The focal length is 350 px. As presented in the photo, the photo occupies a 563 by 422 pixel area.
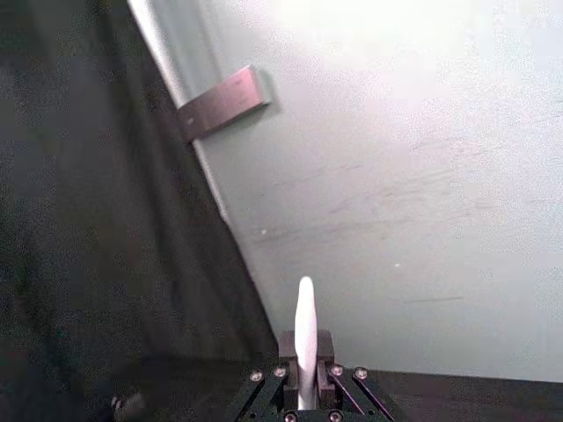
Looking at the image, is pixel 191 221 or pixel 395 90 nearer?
pixel 395 90

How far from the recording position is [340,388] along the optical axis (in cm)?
12.6

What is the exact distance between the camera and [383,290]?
806 mm

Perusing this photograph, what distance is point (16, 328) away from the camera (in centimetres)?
68.9

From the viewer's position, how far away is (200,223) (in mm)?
939

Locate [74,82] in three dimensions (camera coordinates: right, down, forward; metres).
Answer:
(-0.481, -0.303, 0.800)

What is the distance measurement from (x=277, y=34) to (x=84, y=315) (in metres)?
0.764

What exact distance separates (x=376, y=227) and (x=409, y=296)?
0.176 metres

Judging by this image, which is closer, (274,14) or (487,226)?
(487,226)

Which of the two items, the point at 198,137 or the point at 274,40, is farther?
the point at 198,137

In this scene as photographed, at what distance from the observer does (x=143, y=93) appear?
0.881 meters

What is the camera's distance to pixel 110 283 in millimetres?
826

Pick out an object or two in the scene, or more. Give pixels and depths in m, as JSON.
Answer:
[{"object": "white handle", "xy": [305, 338], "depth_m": 0.143}]

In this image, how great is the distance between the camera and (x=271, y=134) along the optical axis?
83.5 cm

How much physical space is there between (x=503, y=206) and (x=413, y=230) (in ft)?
0.563

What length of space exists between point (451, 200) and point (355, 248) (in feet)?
0.771

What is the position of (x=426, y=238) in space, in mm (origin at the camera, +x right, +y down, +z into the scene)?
(304, 56, 723)

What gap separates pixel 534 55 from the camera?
550 millimetres
